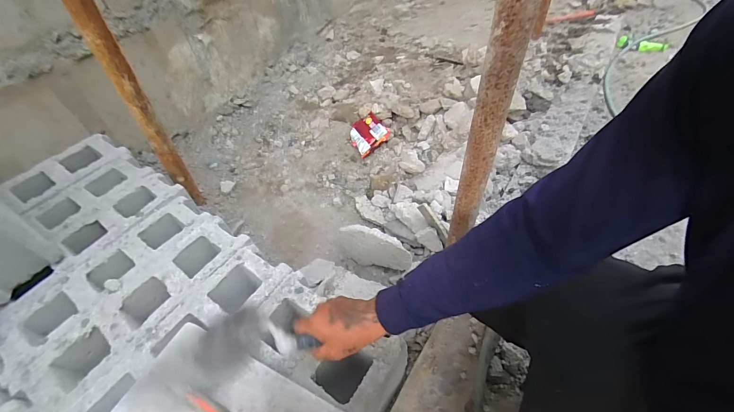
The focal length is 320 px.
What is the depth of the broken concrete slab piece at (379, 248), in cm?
76.5
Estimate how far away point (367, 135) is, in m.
1.098
